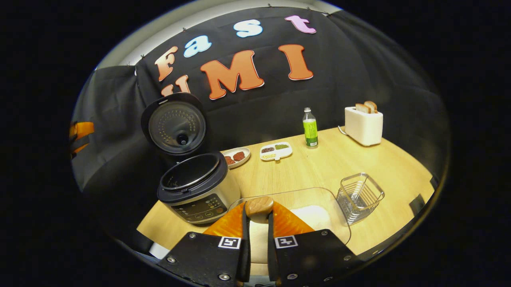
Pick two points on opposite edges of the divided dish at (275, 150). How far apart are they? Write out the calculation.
Actual size ≈ 16.5 cm
Opposite edges: (259, 155), (291, 148)
Apparent size = √((291 - 259)² + (155 - 148)²) = 33 px
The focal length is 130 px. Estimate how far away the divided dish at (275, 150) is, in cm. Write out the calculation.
Distance = focal length × actual size / apparent size = 130 × 16.5 / 33 = 65.0 cm
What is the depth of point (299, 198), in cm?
30.6
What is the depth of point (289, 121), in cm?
78.3
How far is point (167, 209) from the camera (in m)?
0.360
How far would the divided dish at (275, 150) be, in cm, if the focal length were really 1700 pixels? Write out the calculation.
Distance = focal length × actual size / apparent size = 1700 × 16.5 / 33 = 850.0 cm
